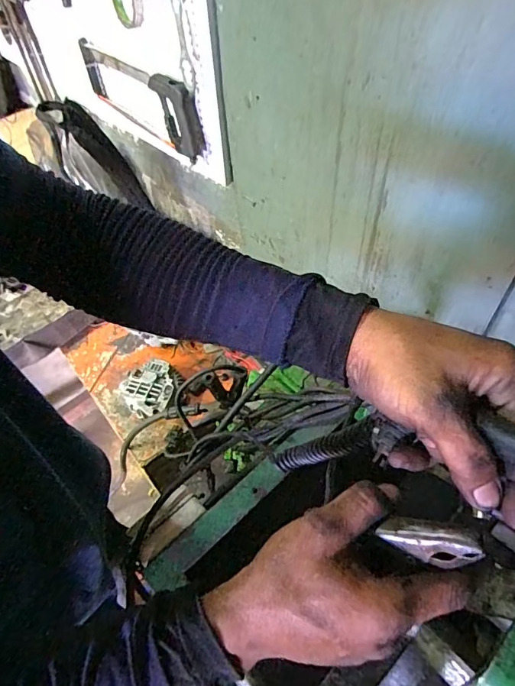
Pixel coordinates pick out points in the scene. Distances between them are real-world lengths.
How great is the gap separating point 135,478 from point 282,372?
0.789 meters

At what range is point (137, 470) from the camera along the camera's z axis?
1433 millimetres

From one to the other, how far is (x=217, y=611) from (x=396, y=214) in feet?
1.999

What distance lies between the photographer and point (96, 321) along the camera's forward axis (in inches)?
45.98

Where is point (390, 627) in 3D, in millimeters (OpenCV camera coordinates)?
(70, 150, 236)

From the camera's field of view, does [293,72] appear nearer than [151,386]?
Yes

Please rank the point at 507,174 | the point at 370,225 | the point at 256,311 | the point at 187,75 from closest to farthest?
the point at 256,311
the point at 507,174
the point at 370,225
the point at 187,75

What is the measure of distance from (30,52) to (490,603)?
1510mm

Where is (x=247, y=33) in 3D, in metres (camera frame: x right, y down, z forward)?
(-0.016, -0.486, 0.705)

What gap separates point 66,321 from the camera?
1.097 m

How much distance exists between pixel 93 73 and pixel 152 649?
118.6 cm

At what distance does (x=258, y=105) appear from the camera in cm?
77.1

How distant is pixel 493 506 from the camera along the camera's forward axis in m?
0.247

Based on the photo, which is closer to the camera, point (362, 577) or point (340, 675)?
point (362, 577)

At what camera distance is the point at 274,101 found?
2.390ft

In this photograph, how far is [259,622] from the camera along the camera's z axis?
248 mm

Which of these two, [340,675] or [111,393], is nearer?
[340,675]

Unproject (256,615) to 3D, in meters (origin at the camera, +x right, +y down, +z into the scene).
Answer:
(-0.001, 0.152, 0.249)

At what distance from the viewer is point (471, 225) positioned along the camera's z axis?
60.0cm

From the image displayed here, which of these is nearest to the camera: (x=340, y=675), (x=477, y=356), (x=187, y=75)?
(x=477, y=356)

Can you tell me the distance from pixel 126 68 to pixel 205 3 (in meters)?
0.298

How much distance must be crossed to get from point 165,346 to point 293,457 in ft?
2.150

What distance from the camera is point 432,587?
24.7 centimetres
